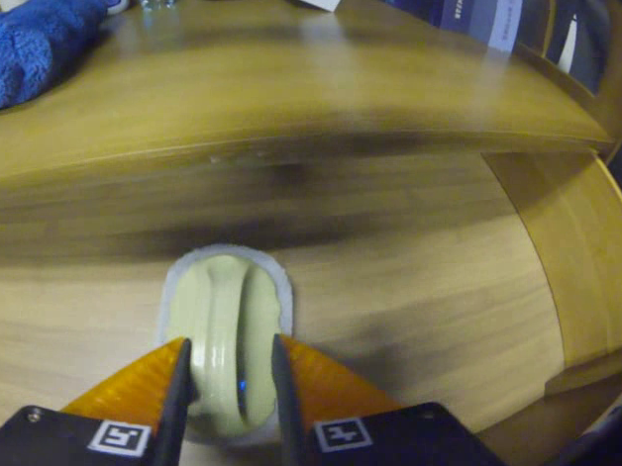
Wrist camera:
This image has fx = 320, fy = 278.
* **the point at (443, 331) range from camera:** 18.7 cm
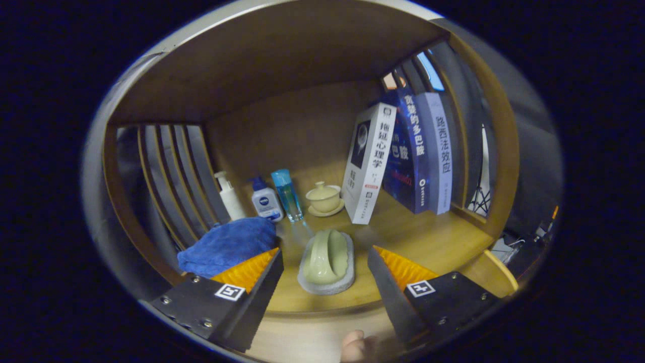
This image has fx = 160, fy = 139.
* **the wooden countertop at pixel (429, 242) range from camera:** 19.7 cm
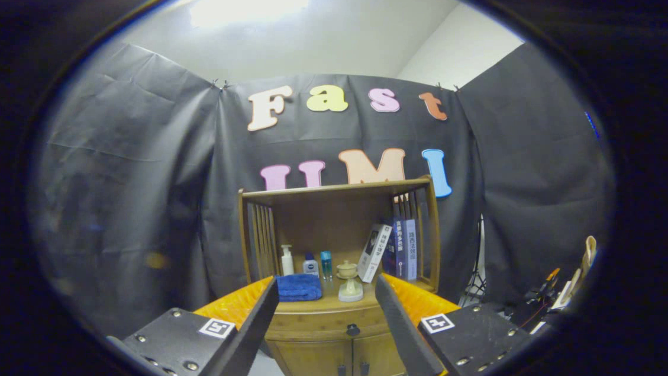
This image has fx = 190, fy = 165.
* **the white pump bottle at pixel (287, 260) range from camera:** 71.3 cm
